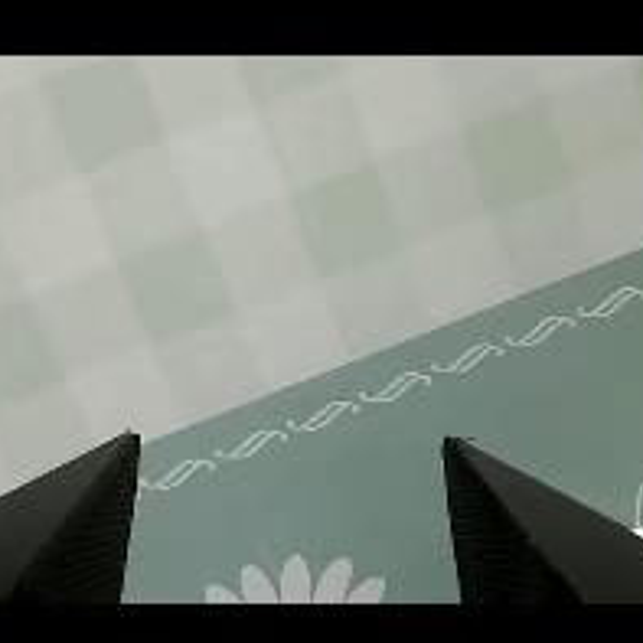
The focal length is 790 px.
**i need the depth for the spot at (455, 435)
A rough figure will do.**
approximately 36 cm

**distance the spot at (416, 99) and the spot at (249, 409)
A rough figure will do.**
approximately 15 cm

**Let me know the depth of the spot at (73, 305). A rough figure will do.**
approximately 34 cm

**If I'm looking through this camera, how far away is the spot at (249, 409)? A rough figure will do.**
approximately 35 cm

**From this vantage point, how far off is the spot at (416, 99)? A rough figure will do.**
approximately 34 cm

